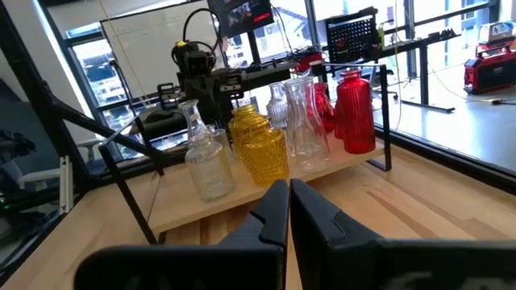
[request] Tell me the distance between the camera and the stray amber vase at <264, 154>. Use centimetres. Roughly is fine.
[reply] The camera is separated from the stray amber vase at <264, 154> by 40 cm.
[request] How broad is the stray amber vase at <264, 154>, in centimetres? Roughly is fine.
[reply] Side to side, the width of the stray amber vase at <264, 154> is about 7 cm.
